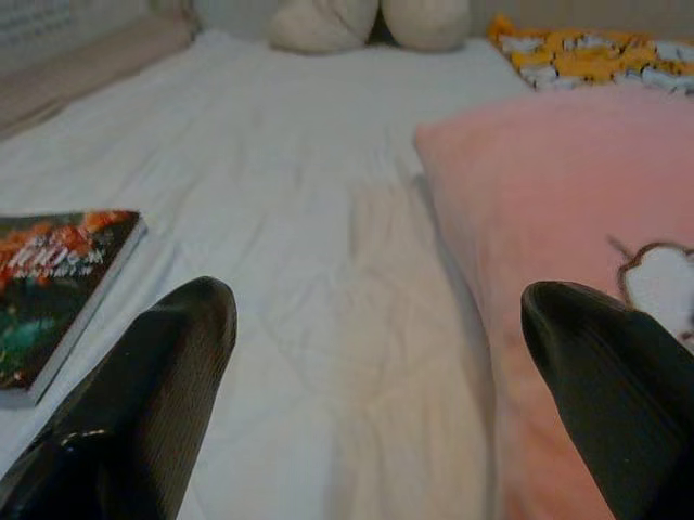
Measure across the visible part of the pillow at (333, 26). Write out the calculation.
Physical size ~ 24.8 cm
Endpoints: (270, 26), (372, 26)
Size in pixels = 372 - 270 = 102 px
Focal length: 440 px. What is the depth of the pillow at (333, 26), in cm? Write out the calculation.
Depth = focal length * physical size / size in pixels = 440 * 24.8 / 102 = 107.0 cm
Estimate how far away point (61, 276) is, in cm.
35.8
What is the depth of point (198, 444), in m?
0.080
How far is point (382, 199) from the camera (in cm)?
49.7
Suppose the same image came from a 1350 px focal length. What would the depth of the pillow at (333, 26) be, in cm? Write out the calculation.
Depth = focal length * physical size / size in pixels = 1350 * 24.8 / 102 = 328.2 cm
